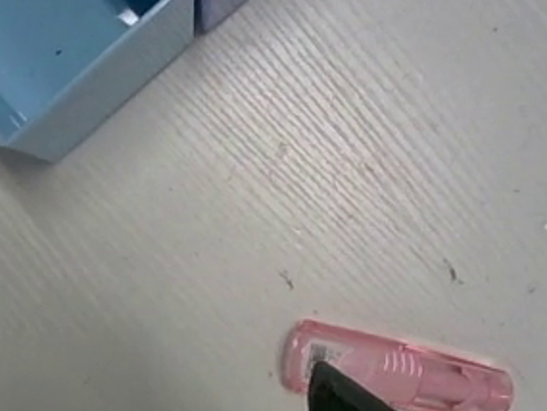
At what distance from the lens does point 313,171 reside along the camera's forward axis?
29.1cm

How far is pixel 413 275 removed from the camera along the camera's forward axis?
0.293 m

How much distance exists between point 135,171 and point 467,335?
14.0cm

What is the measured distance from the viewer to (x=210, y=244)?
0.940 ft

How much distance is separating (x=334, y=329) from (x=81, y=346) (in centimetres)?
9.6

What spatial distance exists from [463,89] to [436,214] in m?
0.047

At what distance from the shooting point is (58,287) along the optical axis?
0.280 m

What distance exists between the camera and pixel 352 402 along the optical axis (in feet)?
0.395

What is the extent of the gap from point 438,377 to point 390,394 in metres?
0.019

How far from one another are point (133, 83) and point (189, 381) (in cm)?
11.3

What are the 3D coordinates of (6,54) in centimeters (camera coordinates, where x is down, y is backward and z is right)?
(-5.7, -27.8, -10.0)

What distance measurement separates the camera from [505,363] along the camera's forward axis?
296 mm

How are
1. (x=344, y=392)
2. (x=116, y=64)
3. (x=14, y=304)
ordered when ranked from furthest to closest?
(x=14, y=304) → (x=116, y=64) → (x=344, y=392)

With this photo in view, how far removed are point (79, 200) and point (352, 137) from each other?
0.105m

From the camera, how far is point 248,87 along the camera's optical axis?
0.290 metres

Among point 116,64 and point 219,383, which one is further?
point 219,383

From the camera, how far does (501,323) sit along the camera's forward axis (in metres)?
0.296

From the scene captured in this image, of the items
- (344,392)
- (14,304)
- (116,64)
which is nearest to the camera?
(344,392)

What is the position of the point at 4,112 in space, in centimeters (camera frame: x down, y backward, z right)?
(-3.5, -27.4, -10.0)

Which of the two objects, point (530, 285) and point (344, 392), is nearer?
point (344, 392)

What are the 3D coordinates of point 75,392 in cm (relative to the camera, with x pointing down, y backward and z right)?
(7.2, -27.9, -7.6)

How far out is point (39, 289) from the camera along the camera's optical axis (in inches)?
10.99
